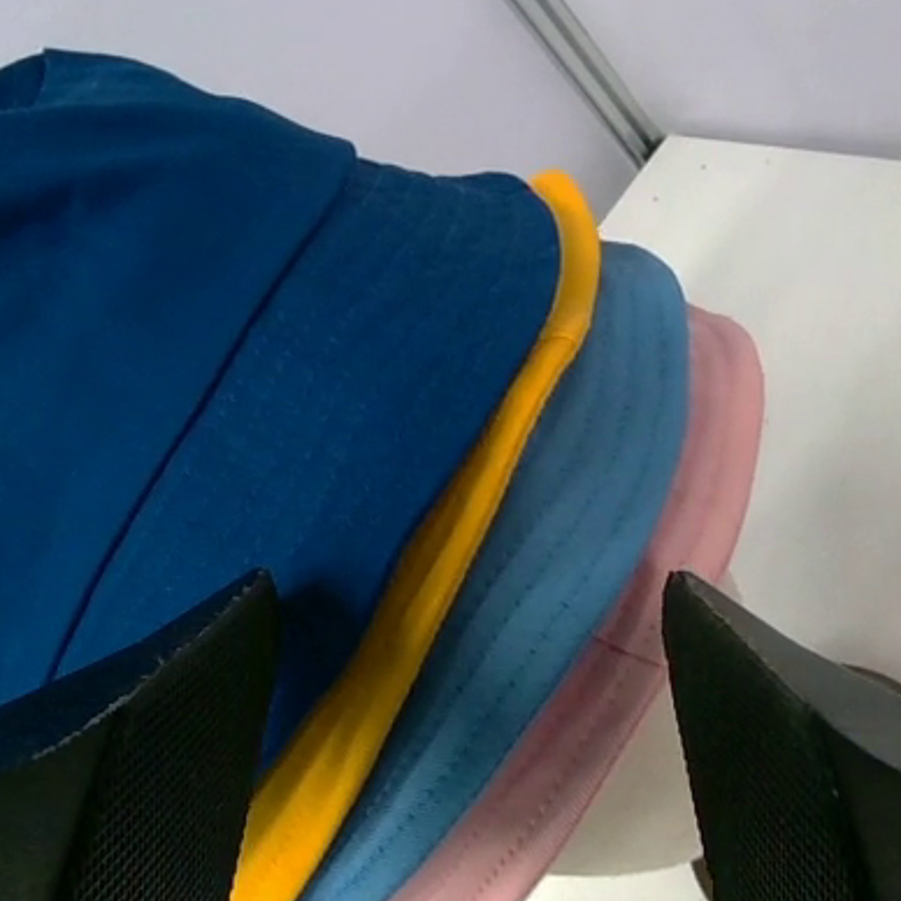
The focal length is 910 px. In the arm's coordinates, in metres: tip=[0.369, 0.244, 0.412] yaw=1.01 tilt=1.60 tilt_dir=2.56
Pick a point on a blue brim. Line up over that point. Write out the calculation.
Blue brim: at (581, 507)
Spot straight below the gripper: (518, 612)
Error right in the image ≈ 0.014 m
Error up in the image ≈ 0.018 m
Image right, in the arm's axes = (cos(yaw), sin(yaw)) = (cos(1.01), sin(1.01)) = (0.532, 0.847)
Image up, in the arm's axes = (-sin(yaw), cos(yaw)) = (-0.847, 0.532)
Move = error right · image right + error up · image up = 0.014 · (0.532, 0.847) + 0.018 · (-0.847, 0.532) = (-0.008, 0.021) m
Goal = tip + move = (0.369, 0.244) + (-0.008, 0.021) = (0.361, 0.265) m
Length of the move = √((-0.008)² + 0.021²) = 0.022 m
Lined up before the move (within 0.02 m)? 0.022 ≥ 0.02, so no
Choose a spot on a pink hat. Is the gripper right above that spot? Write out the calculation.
Pink hat: at (488, 865)
Spot straight below the gripper: (518, 612)
Error right in the image ≈ -0.029 m
Error up in the image ≈ -0.029 m
Image right, in the arm's axes = (cos(yaw), sin(yaw)) = (cos(1.01), sin(1.01)) = (0.532, 0.847)
Image up, in the arm's axes = (-sin(yaw), cos(yaw)) = (-0.847, 0.532)
Move = error right · image right + error up · image up = -0.029 · (0.532, 0.847) + (-0.029) · (-0.847, 0.532) = (0.009, -0.040) m
Goal = tip + move = (0.369, 0.244) + (0.009, -0.040) = (0.378, 0.204) m
Length of the move = √(0.009² + (-0.040)²) = 0.041 m
Lined up (within 0.02 m)? 0.041 ≥ 0.02, so no
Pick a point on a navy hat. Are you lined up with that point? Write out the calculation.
Navy hat: at (96, 342)
Spot straight below the gripper: (518, 612)
Error right in the image ≈ -0.050 m
Error up in the image ≈ 0.048 m
Image right, in the arm's axes = (cos(yaw), sin(yaw)) = (cos(1.01), sin(1.01)) = (0.532, 0.847)
Image up, in the arm's axes = (-sin(yaw), cos(yaw)) = (-0.847, 0.532)
Move = error right · image right + error up · image up = -0.050 · (0.532, 0.847) + 0.048 · (-0.847, 0.532) = (-0.067, -0.017) m
Goal = tip + move = (0.369, 0.244) + (-0.067, -0.017) = (0.302, 0.227) m
Length of the move = √((-0.067)² + (-0.017)²) = 0.069 m
Lined up (within 0.02 m)? 0.069 ≥ 0.02, so no
